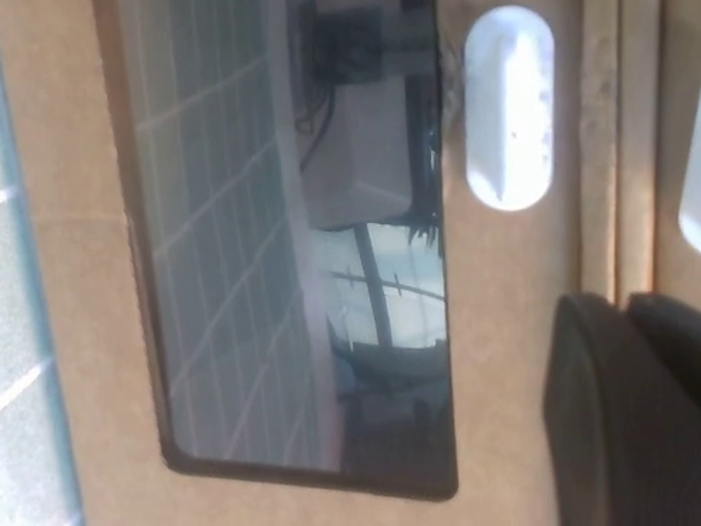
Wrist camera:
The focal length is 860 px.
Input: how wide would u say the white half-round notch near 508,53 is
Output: Looks like 1.6 cm.
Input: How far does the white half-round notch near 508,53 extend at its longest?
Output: 3.9 cm or so.
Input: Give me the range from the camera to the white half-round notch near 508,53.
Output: Estimated at 16.3 cm.
